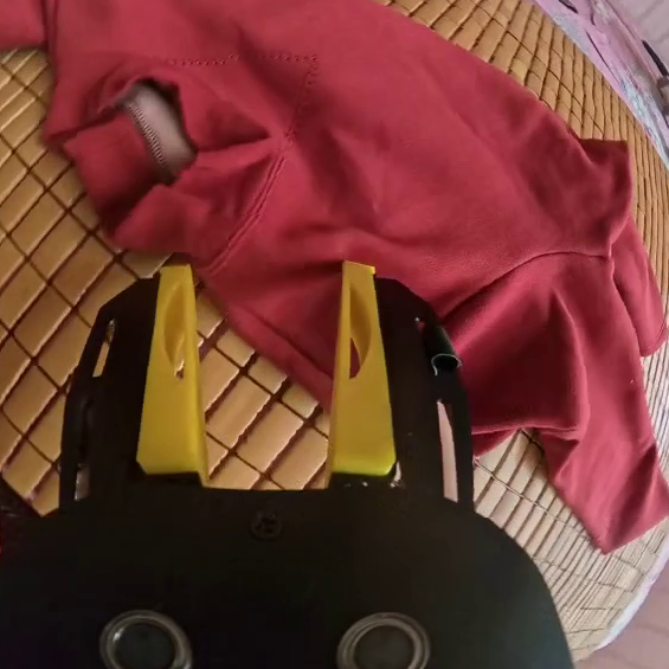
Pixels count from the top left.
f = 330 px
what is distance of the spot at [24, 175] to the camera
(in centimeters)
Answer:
Around 12.8 cm.
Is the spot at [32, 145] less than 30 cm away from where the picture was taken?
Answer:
Yep.
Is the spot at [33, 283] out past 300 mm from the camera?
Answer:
Nope.
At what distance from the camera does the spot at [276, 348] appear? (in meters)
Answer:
Around 0.170 m.
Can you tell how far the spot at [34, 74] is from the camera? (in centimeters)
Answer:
Around 12.1 cm.
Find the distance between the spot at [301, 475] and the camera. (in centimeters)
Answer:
Around 18.3 cm.
